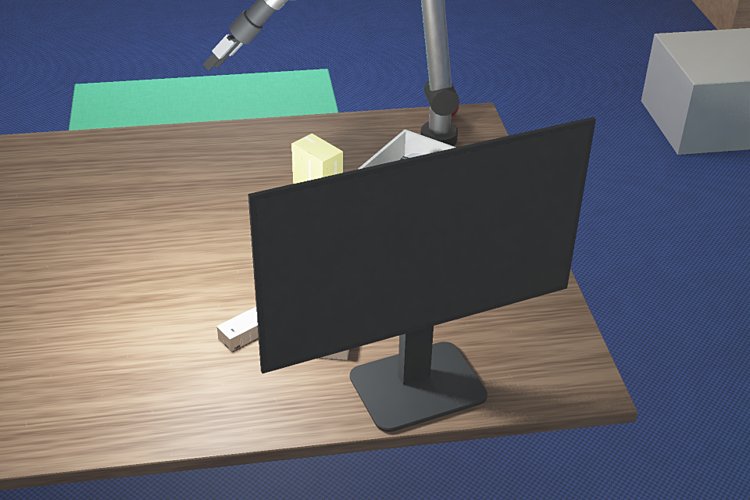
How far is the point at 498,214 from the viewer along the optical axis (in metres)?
1.76

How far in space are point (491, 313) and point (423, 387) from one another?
261 millimetres

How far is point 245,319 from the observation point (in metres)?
2.04

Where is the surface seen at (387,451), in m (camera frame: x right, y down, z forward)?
(0.035, 0.549, 2.873)

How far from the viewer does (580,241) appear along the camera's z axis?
361.5 centimetres

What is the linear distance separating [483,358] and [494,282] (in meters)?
0.21

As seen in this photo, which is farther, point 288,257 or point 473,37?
point 473,37

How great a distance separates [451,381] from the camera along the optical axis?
1951 mm

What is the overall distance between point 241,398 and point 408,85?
8.893 ft

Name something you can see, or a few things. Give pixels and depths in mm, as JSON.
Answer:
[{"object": "monitor", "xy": [415, 260], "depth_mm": 1750}]

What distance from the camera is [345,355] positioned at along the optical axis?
2.00 metres

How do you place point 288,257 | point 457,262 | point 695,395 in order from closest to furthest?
point 288,257 → point 457,262 → point 695,395

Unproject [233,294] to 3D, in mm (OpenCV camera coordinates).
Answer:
(-287, 90, 2148)

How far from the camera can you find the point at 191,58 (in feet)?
15.03

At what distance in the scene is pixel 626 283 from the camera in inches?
135.58

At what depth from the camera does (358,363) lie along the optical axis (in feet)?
6.55

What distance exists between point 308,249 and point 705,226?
240.4 cm

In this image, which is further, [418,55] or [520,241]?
[418,55]
